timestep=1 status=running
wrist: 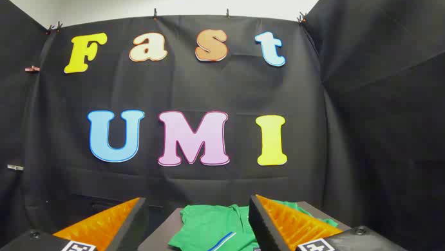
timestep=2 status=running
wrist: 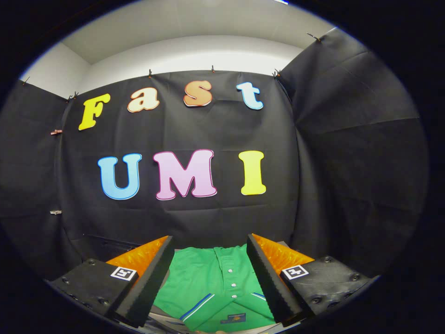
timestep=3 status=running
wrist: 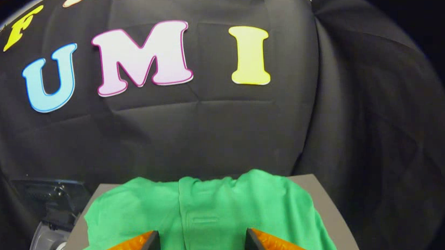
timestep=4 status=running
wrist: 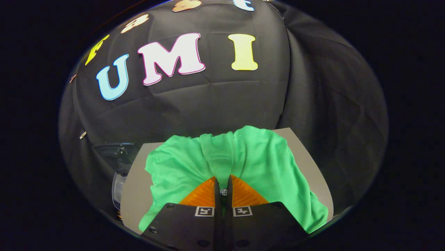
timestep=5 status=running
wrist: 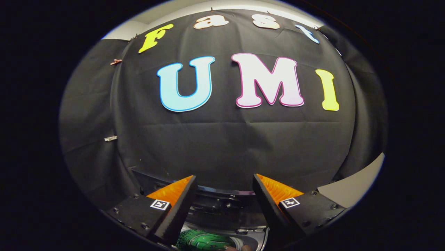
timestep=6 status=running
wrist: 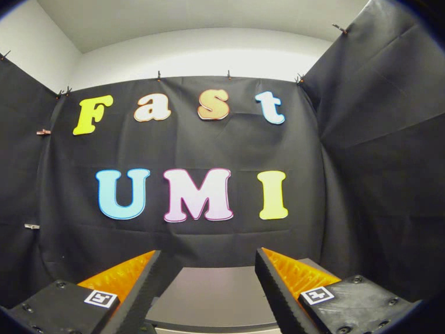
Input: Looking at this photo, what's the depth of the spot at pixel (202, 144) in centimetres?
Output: about 106.7 centimeters
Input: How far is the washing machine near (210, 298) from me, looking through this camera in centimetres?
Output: about 30.8 centimeters
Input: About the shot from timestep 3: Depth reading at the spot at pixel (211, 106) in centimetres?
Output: about 68.1 centimeters
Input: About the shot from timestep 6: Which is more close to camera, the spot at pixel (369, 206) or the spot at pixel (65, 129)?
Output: the spot at pixel (369, 206)
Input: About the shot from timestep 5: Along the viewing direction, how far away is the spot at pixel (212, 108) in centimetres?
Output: about 50.5 centimeters
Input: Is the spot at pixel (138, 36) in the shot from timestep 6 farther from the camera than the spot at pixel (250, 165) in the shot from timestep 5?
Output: yes
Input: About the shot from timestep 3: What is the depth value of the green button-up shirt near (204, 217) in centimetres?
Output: about 15.9 centimeters
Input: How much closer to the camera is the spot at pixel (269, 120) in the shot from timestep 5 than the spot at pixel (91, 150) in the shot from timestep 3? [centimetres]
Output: 10.3 centimeters
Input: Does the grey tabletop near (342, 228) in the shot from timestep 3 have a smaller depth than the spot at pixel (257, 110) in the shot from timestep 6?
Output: yes
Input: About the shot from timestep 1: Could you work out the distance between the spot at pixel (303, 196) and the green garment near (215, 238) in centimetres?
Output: about 82.2 centimeters
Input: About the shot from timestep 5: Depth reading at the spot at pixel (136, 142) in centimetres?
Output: about 57.3 centimeters
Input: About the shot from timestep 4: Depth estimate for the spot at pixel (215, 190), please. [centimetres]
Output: about 10.2 centimeters
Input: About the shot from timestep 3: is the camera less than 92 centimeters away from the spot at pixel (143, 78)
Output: yes
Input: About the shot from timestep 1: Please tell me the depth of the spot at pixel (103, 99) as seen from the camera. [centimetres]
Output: about 101.8 centimeters
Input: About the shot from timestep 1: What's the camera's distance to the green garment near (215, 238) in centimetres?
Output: about 34.1 centimeters
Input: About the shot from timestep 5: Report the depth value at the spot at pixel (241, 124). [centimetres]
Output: about 50.9 centimeters
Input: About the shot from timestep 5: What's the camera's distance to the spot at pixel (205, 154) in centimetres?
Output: about 55.1 centimeters
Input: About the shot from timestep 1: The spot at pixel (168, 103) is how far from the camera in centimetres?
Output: about 106.9 centimeters
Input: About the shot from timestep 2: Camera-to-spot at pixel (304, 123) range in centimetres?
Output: about 83.5 centimeters
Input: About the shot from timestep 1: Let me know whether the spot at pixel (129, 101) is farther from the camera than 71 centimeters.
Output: yes
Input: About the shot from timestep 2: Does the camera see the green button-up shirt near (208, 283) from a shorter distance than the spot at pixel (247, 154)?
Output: yes
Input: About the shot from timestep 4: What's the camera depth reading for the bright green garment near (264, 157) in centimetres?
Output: about 16.8 centimeters
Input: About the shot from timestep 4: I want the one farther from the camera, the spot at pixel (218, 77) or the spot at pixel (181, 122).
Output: the spot at pixel (181, 122)
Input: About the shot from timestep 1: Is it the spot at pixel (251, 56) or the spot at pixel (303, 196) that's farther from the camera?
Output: the spot at pixel (251, 56)
